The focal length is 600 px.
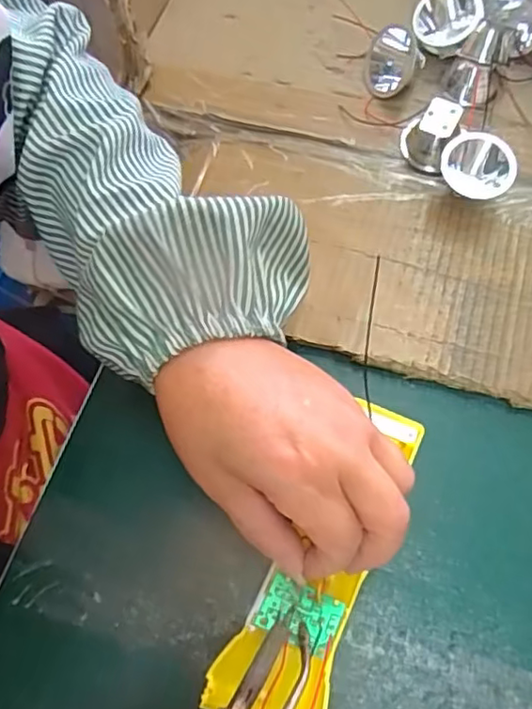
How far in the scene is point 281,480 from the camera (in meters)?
0.223

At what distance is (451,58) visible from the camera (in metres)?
0.411

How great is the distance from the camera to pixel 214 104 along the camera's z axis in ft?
1.360

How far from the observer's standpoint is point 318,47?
0.433 meters

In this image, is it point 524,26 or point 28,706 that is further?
point 524,26

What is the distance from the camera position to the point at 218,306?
9.80 inches

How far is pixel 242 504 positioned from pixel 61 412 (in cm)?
19.3

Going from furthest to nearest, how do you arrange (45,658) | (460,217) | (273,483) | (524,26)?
1. (524,26)
2. (460,217)
3. (45,658)
4. (273,483)

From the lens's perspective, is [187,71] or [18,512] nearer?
[18,512]

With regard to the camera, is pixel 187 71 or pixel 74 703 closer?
pixel 74 703

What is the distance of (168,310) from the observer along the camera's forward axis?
24.6 centimetres

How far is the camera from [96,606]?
293mm

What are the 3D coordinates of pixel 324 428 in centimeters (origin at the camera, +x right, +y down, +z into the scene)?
(2.3, 2.9, 23.2)

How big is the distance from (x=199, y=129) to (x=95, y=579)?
294mm

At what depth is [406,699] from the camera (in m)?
0.270

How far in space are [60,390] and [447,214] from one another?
278 mm

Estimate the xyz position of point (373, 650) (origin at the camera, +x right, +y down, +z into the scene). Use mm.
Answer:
(51, 140, 280)

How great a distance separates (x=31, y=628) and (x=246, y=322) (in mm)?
183

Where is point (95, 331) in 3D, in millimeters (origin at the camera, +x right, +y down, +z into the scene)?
(-75, -10, 266)

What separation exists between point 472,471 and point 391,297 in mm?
109

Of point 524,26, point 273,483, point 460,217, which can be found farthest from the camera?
point 524,26

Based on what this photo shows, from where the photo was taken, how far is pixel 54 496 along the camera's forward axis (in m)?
0.317

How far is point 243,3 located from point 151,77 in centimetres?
9.7
